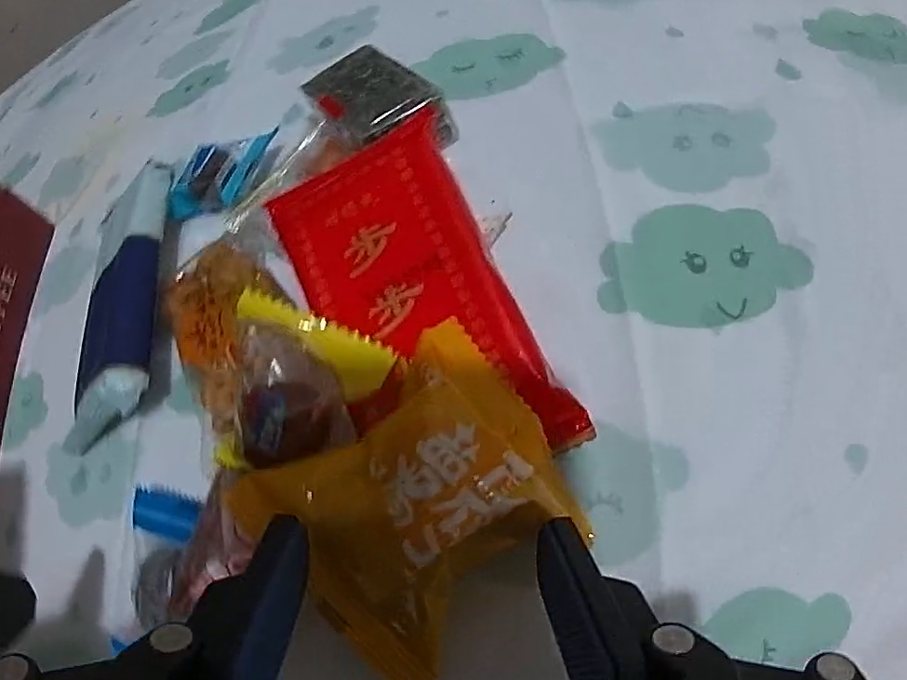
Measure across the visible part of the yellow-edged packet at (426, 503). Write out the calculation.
Physical span: about 6.8 cm
Endpoints: (315, 597), (533, 414)
Span in pixels = sqrt((533 - 315)^2 + (597 - 414)^2) = 285 px
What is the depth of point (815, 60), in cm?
16.4
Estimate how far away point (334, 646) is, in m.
0.145
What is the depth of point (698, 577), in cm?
12.2
